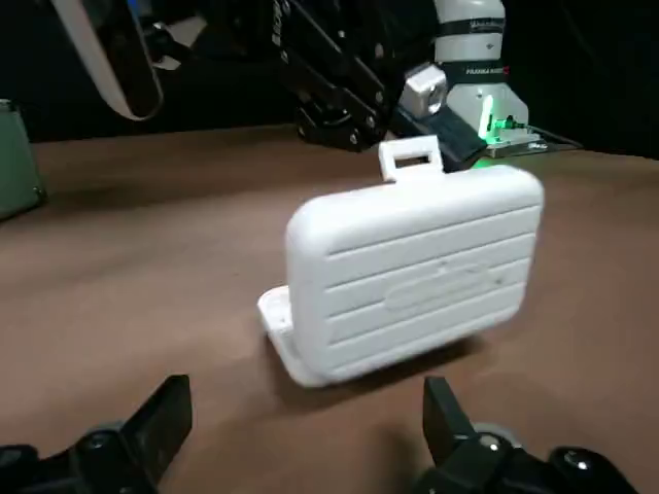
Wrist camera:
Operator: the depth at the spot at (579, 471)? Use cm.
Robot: 8.6 centimetres
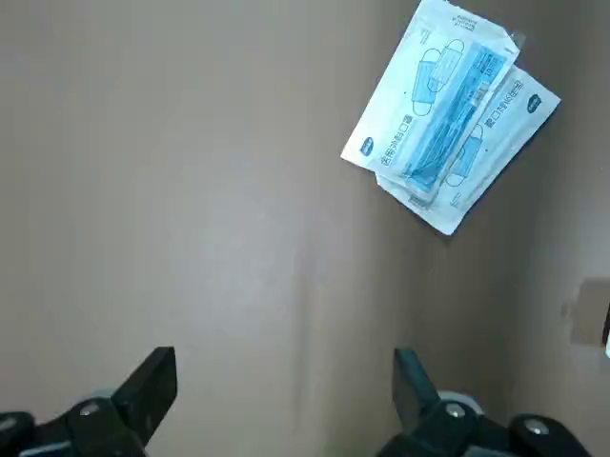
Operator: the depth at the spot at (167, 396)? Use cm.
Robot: 13.4 centimetres
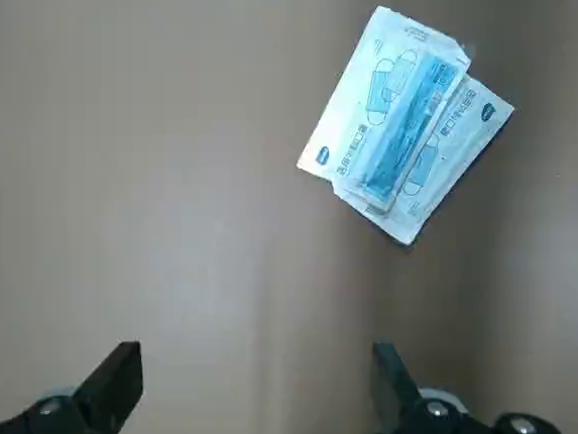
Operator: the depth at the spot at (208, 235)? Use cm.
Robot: 59.4 centimetres
